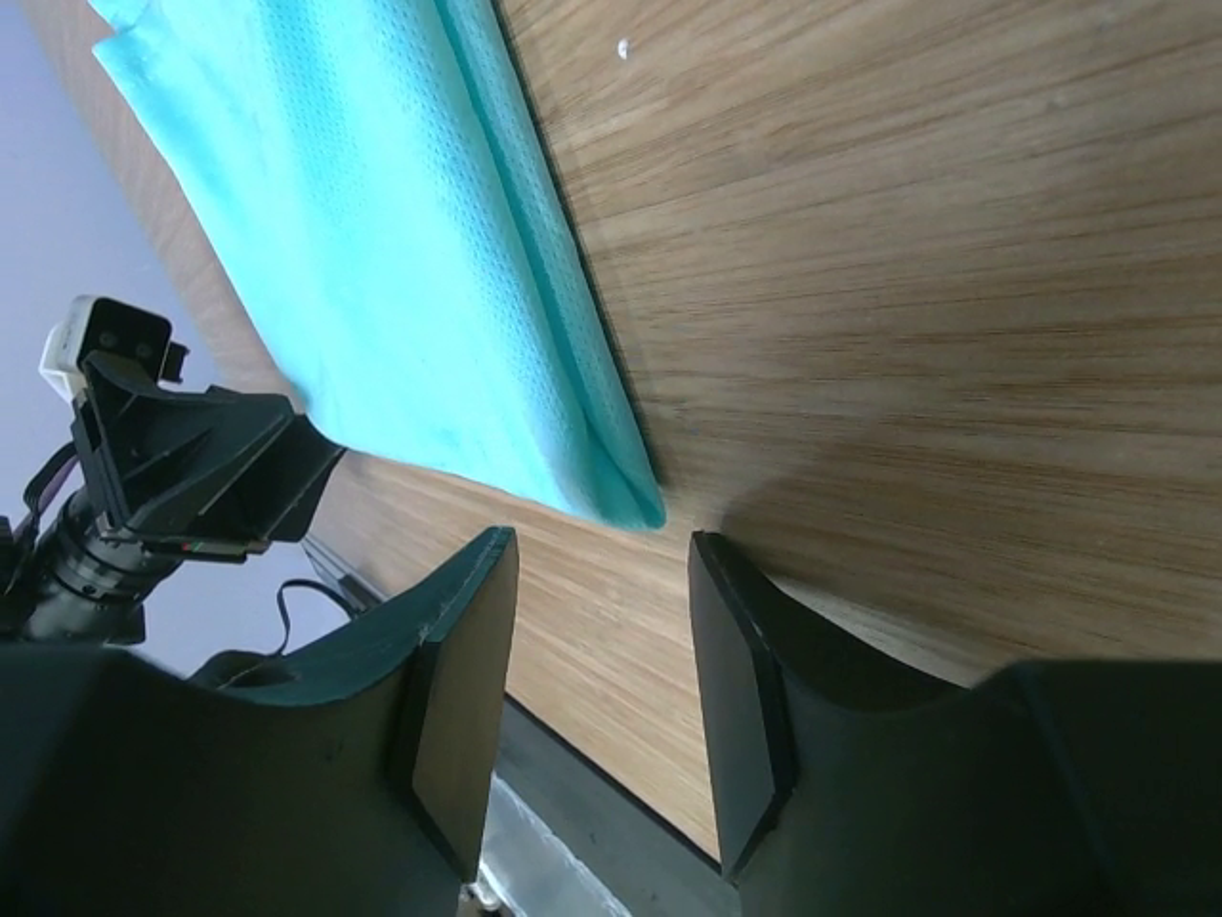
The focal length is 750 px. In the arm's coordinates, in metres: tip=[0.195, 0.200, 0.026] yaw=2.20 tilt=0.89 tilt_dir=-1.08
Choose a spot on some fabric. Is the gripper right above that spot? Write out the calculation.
Fabric: at (350, 144)
Going straight down, the gripper lands at: (637, 524)
Offset right in the picture ~ -0.089 m
Offset up in the picture ~ 0.053 m
Picture right, in the arm's axes = (cos(yaw), sin(yaw)) = (cos(2.20), sin(2.20)) = (-0.589, 0.808)
Picture up, in the arm's axes = (-sin(yaw), cos(yaw)) = (-0.808, -0.589)
Move = offset right * picture right + offset up * picture up = -0.089 * (-0.589, 0.808) + 0.053 * (-0.808, -0.589) = (0.010, -0.103) m
New position = tip + move = (0.195, 0.200) + (0.010, -0.103) = (0.205, 0.097) m
Distance to move = sqrt(0.010**2 + (-0.103)**2) = 0.103 m
Lined up (within 0.02 m)? 0.103 >= 0.02, so no
